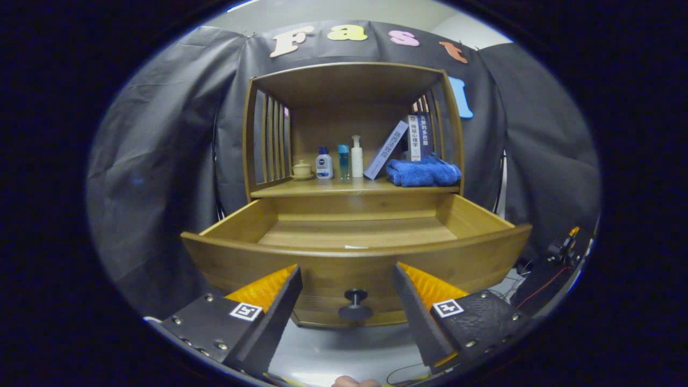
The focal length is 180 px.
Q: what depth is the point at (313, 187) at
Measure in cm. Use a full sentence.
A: The point at (313, 187) lies at roughly 43.7 cm from the camera.
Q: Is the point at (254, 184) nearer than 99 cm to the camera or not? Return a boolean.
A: true
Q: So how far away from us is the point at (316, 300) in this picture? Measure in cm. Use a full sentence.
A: The distance between the lens and the point at (316, 300) is 15.6 cm.
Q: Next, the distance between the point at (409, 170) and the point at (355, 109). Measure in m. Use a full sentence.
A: The segment joining the point at (409, 170) and the point at (355, 109) has a length of 0.437 m.
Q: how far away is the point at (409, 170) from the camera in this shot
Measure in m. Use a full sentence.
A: The point at (409, 170) has a depth from the camera of 0.383 m.
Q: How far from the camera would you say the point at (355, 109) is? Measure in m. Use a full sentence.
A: Along the camera's viewing axis, the point at (355, 109) is 0.627 m out.
